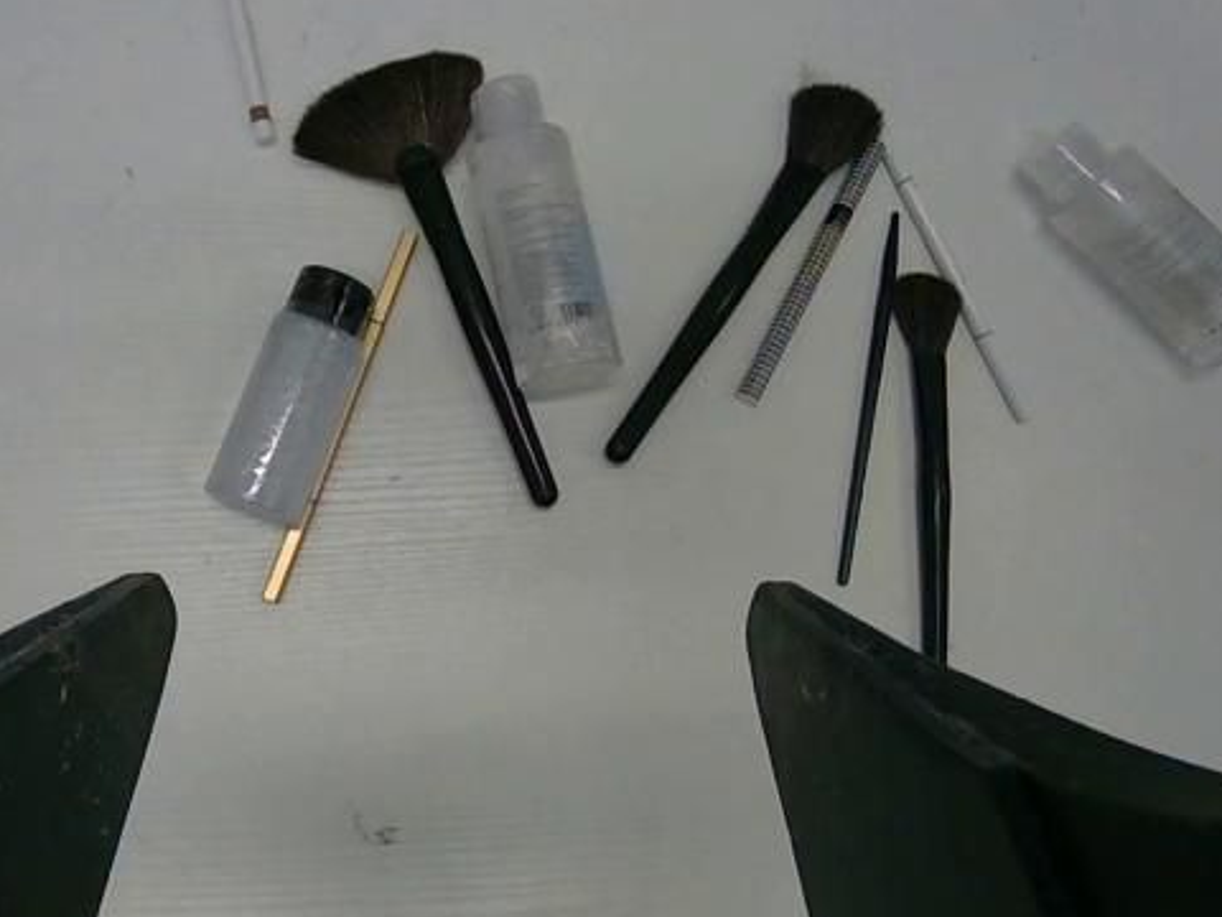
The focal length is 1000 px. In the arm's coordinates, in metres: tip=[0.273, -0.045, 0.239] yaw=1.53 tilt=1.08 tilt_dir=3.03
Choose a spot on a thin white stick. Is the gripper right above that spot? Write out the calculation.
Thin white stick: pixel (255, 110)
Going straight down, the gripper lands at: (397, 647)
Gap right in the picture ≈ -0.062 m
Gap up in the picture ≈ 0.208 m
Picture right, in the arm's axes = (cos(yaw), sin(yaw)) = (cos(1.53), sin(1.53)) = (0.041, 0.999)
Picture up, in the arm's axes = (-sin(yaw), cos(yaw)) = (-0.999, 0.041)
Move = gap right · picture right + gap up · picture up = -0.062 · (0.041, 0.999) + 0.208 · (-0.999, 0.041) = (-0.210, -0.053) m
Goal = tip + move = (0.273, -0.045) + (-0.210, -0.053) = (0.063, -0.098) m
Length of the move = √((-0.210)² + (-0.053)²) = 0.217 m
Lined up (within 0.02 m)? 0.217 ≥ 0.02, so no
